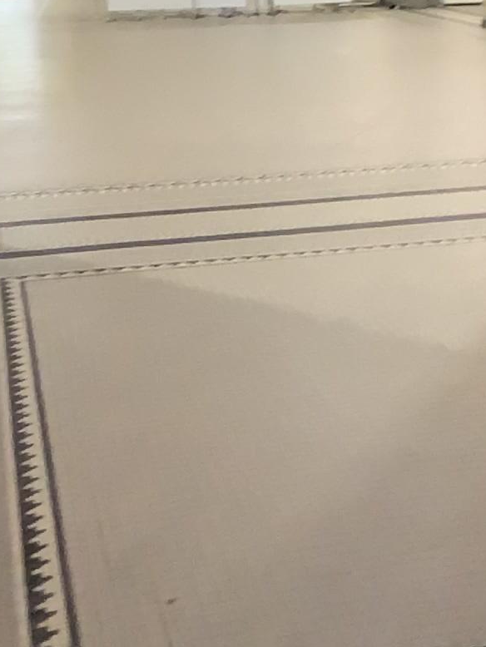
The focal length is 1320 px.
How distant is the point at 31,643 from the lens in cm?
289

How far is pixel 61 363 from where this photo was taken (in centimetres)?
457

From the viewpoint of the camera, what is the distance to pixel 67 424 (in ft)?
13.1

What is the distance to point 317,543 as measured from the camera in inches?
127

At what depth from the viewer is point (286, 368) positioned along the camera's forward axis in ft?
14.4

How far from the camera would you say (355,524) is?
3.32m
